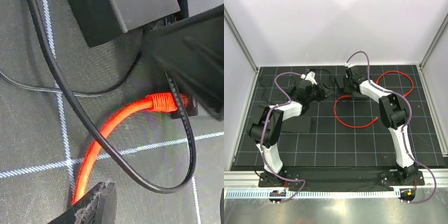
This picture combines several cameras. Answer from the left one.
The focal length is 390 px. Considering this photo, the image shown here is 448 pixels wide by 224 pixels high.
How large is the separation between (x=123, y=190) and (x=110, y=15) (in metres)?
0.111

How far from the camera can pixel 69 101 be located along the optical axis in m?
0.239

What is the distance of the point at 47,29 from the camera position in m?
0.244

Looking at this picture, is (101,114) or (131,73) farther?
(131,73)

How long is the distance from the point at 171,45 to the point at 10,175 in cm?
11.8

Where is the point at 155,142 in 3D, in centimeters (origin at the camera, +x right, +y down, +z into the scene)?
(3.2, 2.2, 28.5)

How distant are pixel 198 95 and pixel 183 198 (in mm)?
102

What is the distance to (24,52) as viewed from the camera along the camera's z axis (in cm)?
23.2

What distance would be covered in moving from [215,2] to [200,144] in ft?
0.373

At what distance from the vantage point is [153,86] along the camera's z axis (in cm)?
29.1

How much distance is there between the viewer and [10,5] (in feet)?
0.759

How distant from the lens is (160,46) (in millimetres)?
246

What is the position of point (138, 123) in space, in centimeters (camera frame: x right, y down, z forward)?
(1.9, 0.8, 27.7)

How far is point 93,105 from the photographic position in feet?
0.839

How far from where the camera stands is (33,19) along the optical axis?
0.239 m

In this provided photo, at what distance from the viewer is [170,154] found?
0.293 m

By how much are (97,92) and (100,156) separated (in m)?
0.041

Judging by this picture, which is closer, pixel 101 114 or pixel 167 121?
pixel 101 114

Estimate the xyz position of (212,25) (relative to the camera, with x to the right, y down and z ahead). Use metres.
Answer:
(0.056, -0.048, 0.216)

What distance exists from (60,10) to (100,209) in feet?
0.529
